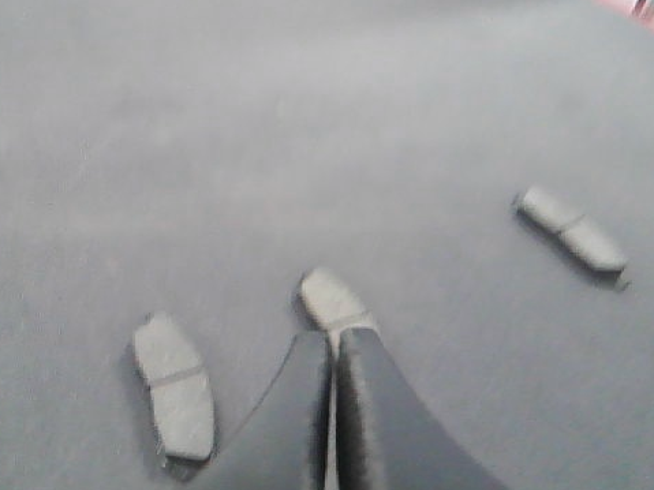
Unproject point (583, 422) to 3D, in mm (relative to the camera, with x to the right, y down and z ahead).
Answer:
(157, 108, 421)

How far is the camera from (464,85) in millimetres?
731

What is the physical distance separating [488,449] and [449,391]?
0.136 ft

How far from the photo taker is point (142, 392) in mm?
395

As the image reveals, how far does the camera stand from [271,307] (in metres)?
0.456

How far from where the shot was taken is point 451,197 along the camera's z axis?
1.876 ft

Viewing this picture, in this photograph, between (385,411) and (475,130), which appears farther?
(475,130)

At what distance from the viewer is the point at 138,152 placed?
56.6 centimetres

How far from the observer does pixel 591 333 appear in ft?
1.558

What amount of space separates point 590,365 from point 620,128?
340mm

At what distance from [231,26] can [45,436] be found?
53.3 centimetres

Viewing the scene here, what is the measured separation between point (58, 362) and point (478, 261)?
11.82 inches

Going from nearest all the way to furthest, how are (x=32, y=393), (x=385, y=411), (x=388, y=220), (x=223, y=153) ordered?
(x=385, y=411) < (x=32, y=393) < (x=388, y=220) < (x=223, y=153)

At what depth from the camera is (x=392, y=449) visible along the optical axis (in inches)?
3.16

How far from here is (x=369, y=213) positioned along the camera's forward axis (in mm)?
542

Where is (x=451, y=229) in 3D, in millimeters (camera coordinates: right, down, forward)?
(99, -12, 538)

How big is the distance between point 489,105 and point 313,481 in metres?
0.672

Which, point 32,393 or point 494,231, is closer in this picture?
point 32,393

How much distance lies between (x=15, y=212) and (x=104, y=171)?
0.075m

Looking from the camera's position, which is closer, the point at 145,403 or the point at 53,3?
the point at 145,403

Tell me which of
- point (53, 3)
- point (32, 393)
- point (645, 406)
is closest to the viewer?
point (32, 393)

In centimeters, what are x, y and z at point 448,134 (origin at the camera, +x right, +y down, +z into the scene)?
(11.8, -10.8, 64.8)

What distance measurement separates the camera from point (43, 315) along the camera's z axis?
42.8 cm
